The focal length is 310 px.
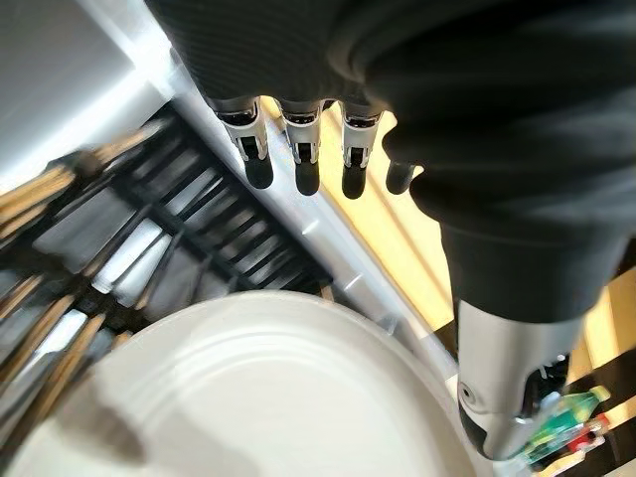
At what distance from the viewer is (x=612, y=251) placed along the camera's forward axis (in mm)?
56

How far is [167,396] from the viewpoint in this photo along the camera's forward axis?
15.8 centimetres

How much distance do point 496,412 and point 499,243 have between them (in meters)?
0.047

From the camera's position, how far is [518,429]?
0.264 ft

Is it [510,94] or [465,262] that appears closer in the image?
[510,94]

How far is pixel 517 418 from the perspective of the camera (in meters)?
0.077

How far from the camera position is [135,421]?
0.152 m

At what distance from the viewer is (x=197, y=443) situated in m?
0.156

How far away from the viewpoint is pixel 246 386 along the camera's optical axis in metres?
0.163

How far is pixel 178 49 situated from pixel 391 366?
0.142 m

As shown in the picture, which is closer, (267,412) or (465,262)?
(465,262)

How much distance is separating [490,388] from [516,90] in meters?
0.064

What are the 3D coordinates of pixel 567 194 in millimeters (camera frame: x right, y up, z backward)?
(39, 10, -50)

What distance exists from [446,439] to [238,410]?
0.330ft

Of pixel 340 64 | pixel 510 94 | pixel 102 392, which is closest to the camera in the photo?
pixel 510 94

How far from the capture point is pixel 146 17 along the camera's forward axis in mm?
164

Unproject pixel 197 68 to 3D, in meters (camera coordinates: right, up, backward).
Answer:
(-0.032, 0.047, -0.078)

